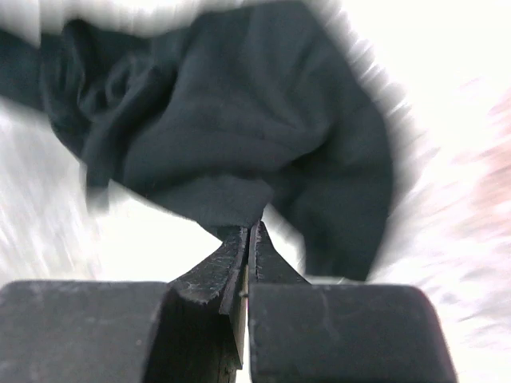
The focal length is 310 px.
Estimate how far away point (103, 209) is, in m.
0.326
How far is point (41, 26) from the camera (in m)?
0.328
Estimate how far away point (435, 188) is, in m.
0.273
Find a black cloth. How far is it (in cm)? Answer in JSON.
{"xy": [235, 112], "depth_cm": 27.1}
